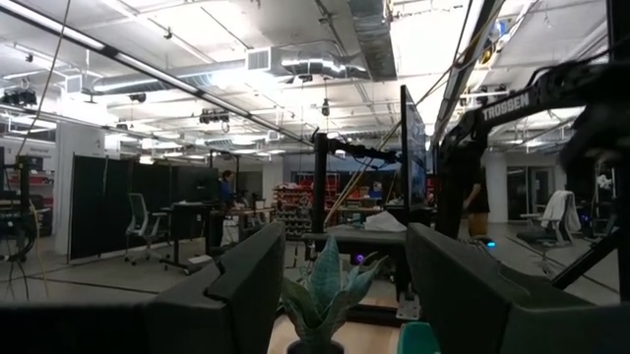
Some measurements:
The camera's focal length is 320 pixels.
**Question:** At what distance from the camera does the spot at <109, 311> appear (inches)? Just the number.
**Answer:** 1.4

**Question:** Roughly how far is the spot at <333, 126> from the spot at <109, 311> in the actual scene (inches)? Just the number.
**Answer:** 221.7

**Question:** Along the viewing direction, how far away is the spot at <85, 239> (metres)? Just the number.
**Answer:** 4.005

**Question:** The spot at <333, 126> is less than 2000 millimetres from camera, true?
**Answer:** no

